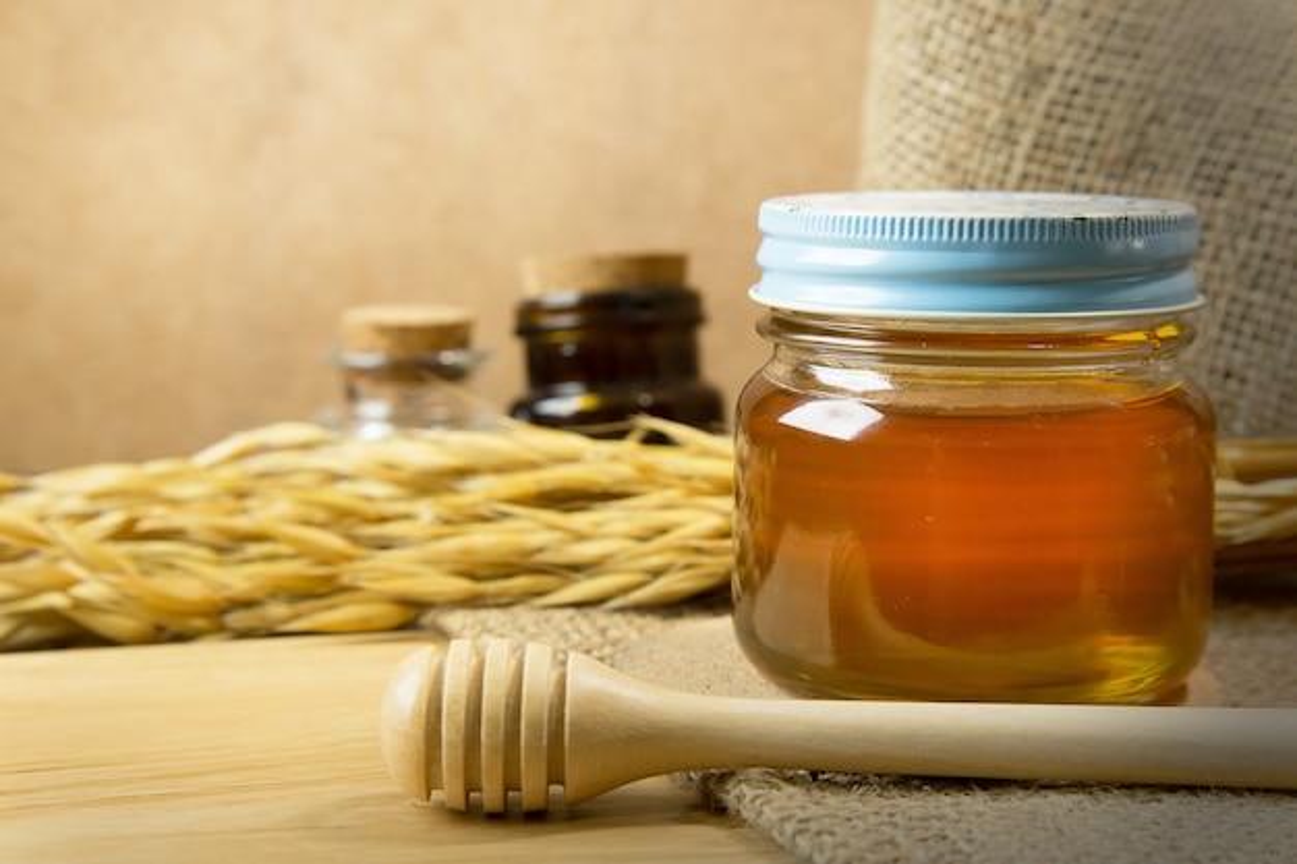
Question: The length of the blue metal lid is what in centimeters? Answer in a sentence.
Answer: It's about 6.3 centimetres long.

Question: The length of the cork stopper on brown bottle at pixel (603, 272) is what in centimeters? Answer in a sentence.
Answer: It's about 3.4 centimetres long.

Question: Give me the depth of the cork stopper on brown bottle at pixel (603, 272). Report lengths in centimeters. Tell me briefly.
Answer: Estimated at 54.9 centimetres.

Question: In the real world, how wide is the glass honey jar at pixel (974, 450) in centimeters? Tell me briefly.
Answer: Maybe 6.9 centimetres.

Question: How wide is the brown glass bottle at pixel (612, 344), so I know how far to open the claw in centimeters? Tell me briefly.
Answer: Probably around 4.6 centimetres.

